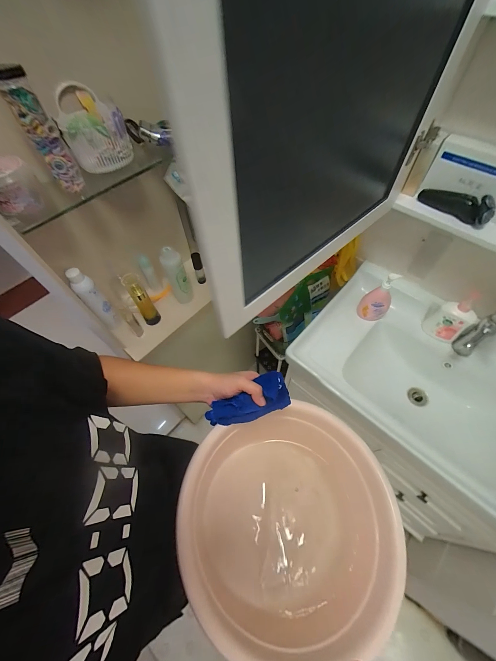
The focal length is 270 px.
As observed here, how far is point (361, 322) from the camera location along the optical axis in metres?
0.899

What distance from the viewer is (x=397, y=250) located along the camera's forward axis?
0.885 m

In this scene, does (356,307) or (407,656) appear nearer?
(356,307)

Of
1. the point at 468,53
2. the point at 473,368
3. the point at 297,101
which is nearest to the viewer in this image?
the point at 297,101

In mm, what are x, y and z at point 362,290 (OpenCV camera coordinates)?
(396, -137, 917)

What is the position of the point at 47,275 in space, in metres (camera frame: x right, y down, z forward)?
(-0.395, -0.108, 0.521)

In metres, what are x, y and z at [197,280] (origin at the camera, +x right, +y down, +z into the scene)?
(-0.175, -0.175, 0.925)

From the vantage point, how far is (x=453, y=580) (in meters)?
0.906

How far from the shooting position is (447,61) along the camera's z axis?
0.419 meters

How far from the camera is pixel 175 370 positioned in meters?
0.480

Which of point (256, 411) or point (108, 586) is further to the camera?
point (256, 411)

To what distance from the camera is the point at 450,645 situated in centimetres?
100.2

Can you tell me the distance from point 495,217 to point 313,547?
790 millimetres

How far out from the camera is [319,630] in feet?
1.302

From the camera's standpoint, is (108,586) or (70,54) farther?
(70,54)

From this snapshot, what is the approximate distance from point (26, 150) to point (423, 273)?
1021 millimetres

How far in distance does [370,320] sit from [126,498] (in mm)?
839

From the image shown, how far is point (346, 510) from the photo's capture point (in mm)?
502

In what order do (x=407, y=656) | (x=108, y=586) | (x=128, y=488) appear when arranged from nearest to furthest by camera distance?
(x=108, y=586) < (x=128, y=488) < (x=407, y=656)

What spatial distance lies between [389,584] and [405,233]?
2.789ft

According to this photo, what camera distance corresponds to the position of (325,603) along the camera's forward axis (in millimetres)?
421

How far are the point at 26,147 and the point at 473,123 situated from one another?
0.880 m

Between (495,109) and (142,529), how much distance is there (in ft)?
3.566
